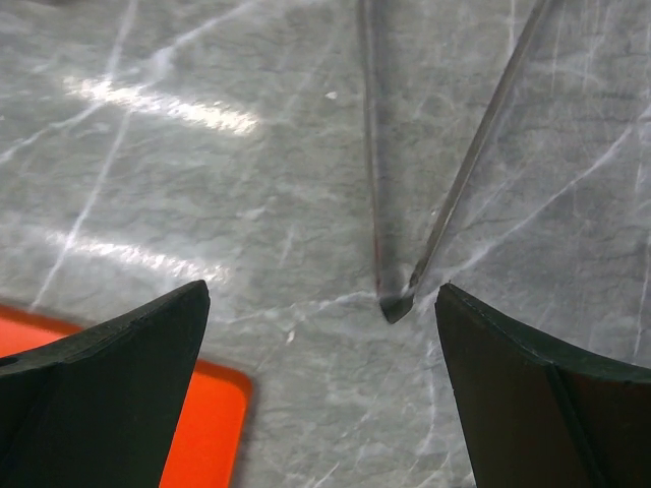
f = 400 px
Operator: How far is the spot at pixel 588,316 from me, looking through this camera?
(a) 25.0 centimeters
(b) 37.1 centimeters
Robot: (a) 25.0 centimeters
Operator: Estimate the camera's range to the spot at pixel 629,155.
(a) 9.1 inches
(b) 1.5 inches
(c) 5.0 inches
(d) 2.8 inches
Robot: (a) 9.1 inches
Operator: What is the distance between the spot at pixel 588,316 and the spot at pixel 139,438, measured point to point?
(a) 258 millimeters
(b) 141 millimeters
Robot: (a) 258 millimeters
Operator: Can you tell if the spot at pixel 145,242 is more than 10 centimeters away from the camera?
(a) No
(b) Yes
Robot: (b) Yes
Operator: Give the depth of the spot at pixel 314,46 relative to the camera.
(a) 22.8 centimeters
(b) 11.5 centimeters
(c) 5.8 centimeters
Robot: (a) 22.8 centimeters
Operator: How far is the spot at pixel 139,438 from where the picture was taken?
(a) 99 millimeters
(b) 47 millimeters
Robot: (a) 99 millimeters
